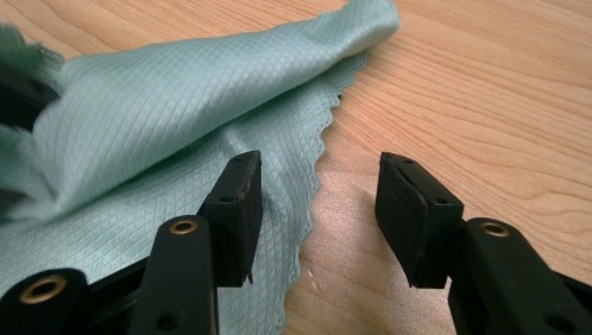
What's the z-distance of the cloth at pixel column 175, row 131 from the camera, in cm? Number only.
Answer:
9.0
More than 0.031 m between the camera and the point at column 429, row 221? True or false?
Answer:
true
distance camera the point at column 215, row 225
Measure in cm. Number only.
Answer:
6.6
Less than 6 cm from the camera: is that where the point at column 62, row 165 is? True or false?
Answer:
false
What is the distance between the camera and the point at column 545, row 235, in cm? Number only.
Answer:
10.5
